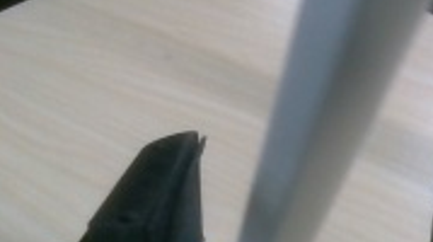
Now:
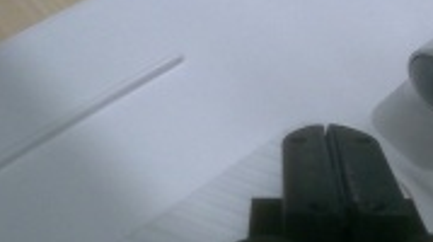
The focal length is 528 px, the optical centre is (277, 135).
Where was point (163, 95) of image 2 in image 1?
out of view
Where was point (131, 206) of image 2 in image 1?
out of view
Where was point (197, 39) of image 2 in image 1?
out of view
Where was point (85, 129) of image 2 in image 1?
out of view
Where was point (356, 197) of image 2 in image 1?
out of view
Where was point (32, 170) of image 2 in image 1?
out of view
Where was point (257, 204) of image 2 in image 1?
out of view
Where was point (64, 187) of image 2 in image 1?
out of view
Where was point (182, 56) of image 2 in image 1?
out of view
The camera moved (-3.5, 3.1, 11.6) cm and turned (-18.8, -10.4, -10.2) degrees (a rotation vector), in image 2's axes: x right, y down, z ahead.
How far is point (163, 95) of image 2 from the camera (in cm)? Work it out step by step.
In image 1: out of view, so can't triangulate
Depth by eye ≈ 13.8 cm
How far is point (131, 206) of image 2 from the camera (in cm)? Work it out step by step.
In image 1: out of view, so can't triangulate
Depth by eye ≈ 12.1 cm
